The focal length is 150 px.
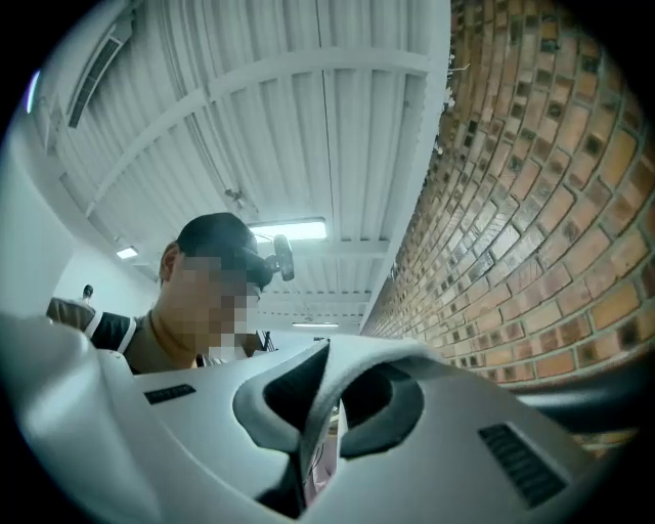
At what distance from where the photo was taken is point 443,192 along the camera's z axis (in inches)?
24.21

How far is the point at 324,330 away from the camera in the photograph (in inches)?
170.73

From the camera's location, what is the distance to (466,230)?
0.49m

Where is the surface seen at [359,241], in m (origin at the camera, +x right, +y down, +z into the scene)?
(0.377, -0.262, 1.889)

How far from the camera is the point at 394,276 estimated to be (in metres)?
1.43

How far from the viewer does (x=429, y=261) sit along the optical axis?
805mm

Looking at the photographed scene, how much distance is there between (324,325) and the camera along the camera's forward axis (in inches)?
162.16

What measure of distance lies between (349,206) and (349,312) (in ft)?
10.22

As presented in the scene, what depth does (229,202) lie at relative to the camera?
142.5cm

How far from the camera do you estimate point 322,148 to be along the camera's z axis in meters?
1.06

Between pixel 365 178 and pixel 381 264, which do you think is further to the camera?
pixel 381 264

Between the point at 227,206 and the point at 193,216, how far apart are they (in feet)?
1.97

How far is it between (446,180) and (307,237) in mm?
1028

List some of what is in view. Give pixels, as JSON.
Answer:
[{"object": "cloth", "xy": [352, 363]}]

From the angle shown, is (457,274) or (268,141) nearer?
(457,274)

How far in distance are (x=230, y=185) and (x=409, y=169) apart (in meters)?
1.68

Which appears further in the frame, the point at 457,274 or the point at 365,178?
the point at 365,178

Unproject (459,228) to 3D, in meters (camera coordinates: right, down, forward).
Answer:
(0.553, -0.142, 0.539)
